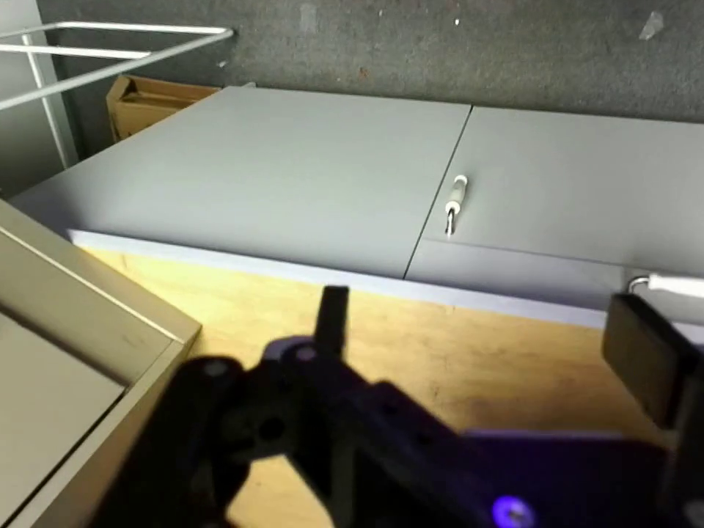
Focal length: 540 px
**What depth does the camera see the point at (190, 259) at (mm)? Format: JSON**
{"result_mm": 536}

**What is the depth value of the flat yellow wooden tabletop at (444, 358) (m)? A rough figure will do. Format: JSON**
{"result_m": 0.50}

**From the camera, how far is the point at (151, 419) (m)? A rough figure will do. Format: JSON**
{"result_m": 0.10}

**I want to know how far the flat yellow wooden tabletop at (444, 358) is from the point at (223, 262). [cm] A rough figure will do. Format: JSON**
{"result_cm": 23}

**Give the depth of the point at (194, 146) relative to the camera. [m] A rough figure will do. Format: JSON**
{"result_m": 0.84}

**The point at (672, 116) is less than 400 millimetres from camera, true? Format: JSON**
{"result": false}

